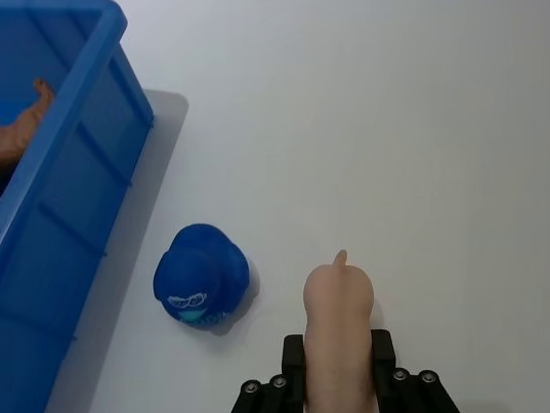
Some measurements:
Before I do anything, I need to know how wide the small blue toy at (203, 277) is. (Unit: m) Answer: 0.042 m
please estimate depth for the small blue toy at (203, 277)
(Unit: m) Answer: 0.176 m
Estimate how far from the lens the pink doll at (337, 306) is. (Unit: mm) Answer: 169 mm
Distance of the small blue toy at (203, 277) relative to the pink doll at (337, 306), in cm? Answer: 6.0 cm
